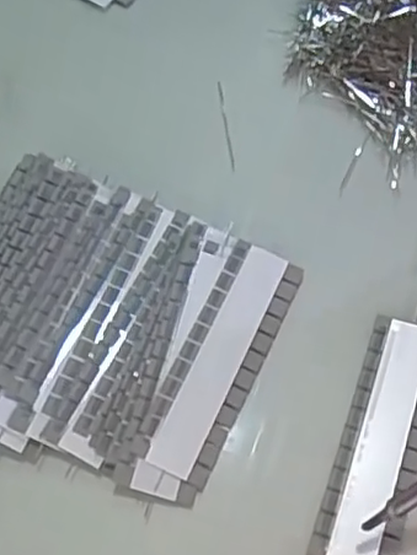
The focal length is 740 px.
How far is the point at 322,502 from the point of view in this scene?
13.48 inches

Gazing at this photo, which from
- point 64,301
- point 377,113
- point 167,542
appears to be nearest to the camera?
point 167,542

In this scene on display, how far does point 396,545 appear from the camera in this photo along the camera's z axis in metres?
0.34

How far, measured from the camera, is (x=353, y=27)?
18.26 inches

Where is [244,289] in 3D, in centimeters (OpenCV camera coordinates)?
(1.9, 0.6, 38.6)

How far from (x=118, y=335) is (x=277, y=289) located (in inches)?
3.38

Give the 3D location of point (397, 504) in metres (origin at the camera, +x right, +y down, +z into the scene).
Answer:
(0.079, 0.095, 0.309)

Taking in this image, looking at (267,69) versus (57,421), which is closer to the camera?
(57,421)

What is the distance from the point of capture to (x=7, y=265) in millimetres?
380

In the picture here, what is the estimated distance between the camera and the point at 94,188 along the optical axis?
1.325ft

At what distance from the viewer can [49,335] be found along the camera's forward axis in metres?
0.37

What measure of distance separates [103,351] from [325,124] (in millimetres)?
193

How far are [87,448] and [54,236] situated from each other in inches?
4.42

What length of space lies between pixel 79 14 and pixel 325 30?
0.16m

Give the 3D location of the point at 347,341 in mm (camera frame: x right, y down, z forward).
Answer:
(72, 33, 381)

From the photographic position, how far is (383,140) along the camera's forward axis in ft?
1.43

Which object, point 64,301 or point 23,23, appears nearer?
point 64,301

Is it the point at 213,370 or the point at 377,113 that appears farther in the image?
the point at 377,113

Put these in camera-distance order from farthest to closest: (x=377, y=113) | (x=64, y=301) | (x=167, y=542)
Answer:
(x=377, y=113) > (x=64, y=301) > (x=167, y=542)

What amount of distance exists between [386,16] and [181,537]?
0.33 metres

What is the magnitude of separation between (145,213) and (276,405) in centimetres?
12.4

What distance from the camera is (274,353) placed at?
14.78 inches

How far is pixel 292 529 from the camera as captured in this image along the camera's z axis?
0.34m
